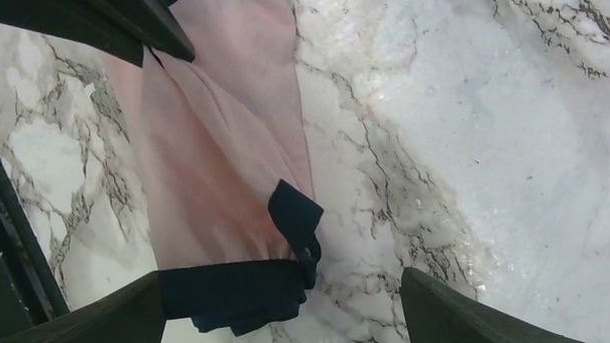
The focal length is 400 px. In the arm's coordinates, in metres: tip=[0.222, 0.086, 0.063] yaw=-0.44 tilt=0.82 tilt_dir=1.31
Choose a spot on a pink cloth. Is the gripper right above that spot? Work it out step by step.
Pink cloth: at (214, 124)
Going straight down, the gripper lands at: (283, 279)
Offset right in the image ≈ -0.018 m
Offset up in the image ≈ 0.055 m
Image right, in the arm's axes = (cos(yaw), sin(yaw)) = (cos(-0.44), sin(-0.44)) = (0.905, -0.426)
Image up, in the arm's axes = (-sin(yaw), cos(yaw)) = (0.426, 0.905)
Move = offset right × image right + offset up × image up = -0.018 × (0.905, -0.426) + 0.055 × (0.426, 0.905) = (0.007, 0.057) m
New position = tip + move = (0.222, 0.086) + (0.007, 0.057) = (0.229, 0.143) m
Length of the move = √(0.007² + 0.057²) = 0.057 m
Lined up (within 0.02 m)? 0.057 ≥ 0.02, so no
